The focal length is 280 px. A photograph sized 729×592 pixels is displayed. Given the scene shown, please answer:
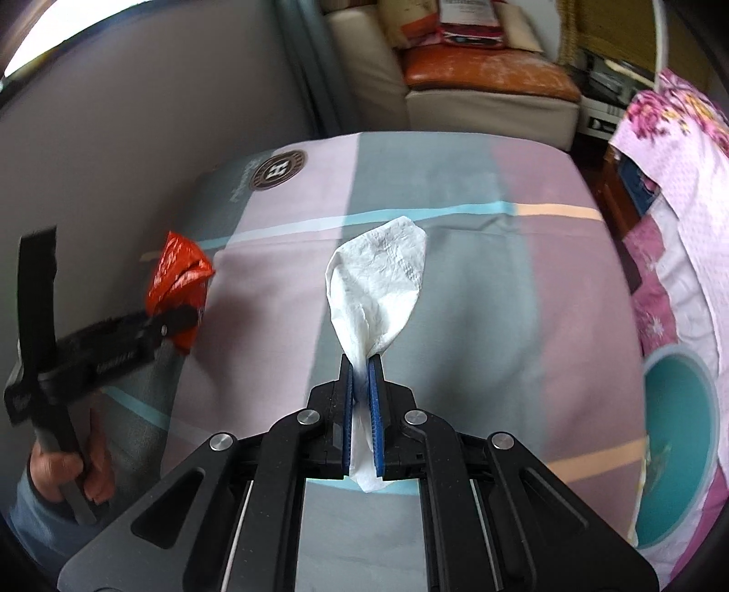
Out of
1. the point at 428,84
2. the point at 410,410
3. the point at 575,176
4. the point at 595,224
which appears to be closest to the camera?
the point at 410,410

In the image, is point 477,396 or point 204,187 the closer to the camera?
point 477,396

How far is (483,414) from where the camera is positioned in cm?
14.5

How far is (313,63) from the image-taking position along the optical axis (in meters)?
0.66

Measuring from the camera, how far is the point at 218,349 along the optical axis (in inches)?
8.45

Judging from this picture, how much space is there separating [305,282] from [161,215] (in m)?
0.35

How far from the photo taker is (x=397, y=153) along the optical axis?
0.931ft

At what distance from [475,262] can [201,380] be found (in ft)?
0.79

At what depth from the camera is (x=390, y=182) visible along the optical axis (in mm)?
263

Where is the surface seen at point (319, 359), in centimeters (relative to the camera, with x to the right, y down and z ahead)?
(-2.8, 4.5, 19.1)

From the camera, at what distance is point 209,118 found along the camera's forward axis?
0.49m

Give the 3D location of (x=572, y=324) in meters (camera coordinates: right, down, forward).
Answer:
(0.148, 0.021, 0.153)

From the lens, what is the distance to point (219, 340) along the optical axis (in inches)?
8.62

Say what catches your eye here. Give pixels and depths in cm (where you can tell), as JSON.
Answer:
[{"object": "orange cushion", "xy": [483, 78], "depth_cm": 63.2}, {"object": "grey wall", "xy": [137, 137]}, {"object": "floral pink bedspread", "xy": [684, 160]}, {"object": "crumpled white tissue", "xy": [378, 292], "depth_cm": 12.3}, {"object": "teal trash bin", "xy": [675, 437]}]

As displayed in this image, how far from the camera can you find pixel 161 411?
0.645 ft

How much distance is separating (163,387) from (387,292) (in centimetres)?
23.6

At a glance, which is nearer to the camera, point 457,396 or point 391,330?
point 391,330

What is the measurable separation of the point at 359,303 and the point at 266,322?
0.12 metres
